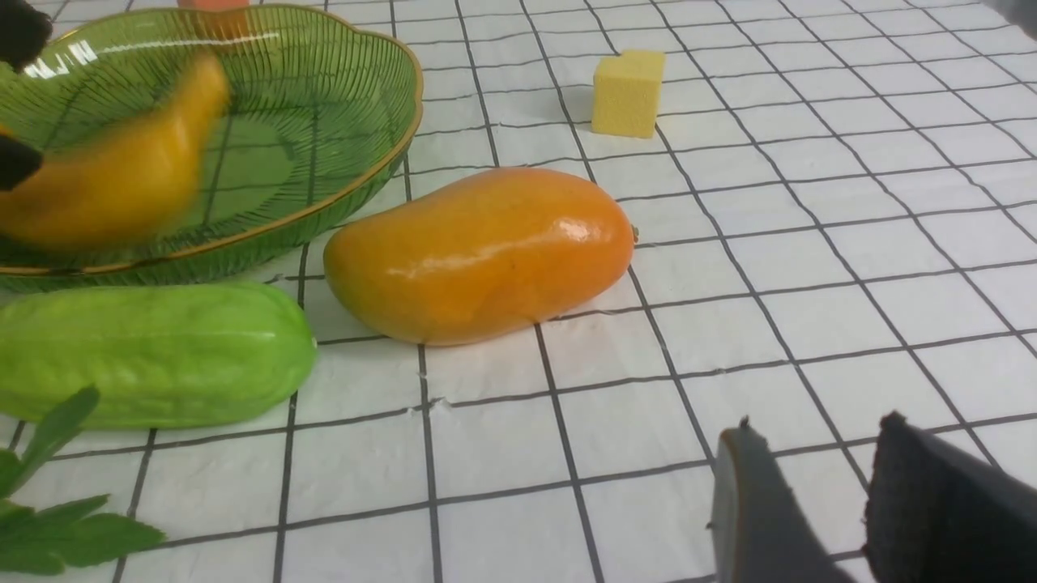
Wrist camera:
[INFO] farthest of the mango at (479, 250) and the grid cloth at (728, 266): grid cloth
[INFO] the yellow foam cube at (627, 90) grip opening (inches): 1.5
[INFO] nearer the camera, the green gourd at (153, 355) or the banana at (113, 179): green gourd
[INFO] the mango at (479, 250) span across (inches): 2.5
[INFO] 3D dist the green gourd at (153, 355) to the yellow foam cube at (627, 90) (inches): 10.8
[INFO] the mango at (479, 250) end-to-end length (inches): 4.5
